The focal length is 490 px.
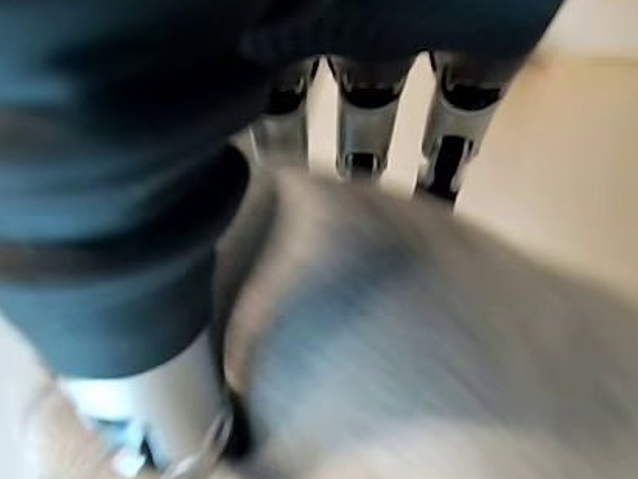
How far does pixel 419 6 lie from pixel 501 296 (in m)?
0.05

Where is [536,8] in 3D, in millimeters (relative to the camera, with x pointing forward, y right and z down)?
(71, 27, -28)

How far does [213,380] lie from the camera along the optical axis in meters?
0.08

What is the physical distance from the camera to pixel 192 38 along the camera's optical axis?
0.156 ft

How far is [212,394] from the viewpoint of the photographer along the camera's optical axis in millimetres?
79

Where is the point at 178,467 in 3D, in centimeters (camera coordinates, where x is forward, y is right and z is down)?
(8.0, -2.5, 4.0)

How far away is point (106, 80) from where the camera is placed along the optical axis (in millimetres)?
45

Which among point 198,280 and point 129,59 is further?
point 198,280

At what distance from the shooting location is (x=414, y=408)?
0.08 meters

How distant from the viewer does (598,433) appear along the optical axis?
0.08 meters

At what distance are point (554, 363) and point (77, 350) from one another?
0.08 m

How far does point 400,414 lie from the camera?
79 millimetres

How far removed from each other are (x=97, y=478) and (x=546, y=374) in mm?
82

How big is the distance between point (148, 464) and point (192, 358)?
0.02 m

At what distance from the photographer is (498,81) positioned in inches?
4.56

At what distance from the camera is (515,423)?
7.9 cm

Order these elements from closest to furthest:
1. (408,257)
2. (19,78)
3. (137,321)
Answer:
(19,78), (137,321), (408,257)

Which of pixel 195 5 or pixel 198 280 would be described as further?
pixel 198 280

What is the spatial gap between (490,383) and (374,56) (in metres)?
0.05

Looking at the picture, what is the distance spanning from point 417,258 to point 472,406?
2.7cm

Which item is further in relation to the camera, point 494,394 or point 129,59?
point 494,394

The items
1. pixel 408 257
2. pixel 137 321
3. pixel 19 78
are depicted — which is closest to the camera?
pixel 19 78

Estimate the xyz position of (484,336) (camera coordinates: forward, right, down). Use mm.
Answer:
(86, 28, 17)
